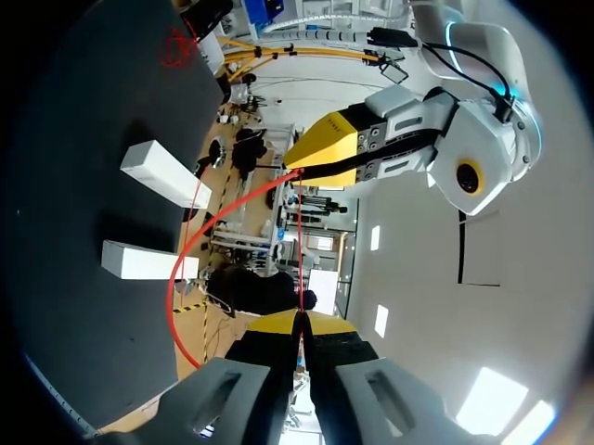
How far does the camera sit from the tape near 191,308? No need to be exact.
170 centimetres
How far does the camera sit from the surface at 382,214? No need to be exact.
441 centimetres
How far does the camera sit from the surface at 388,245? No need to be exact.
379 centimetres
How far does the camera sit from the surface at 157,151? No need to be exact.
30 centimetres
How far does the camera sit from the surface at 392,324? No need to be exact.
281 centimetres
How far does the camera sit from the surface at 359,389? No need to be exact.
4 centimetres
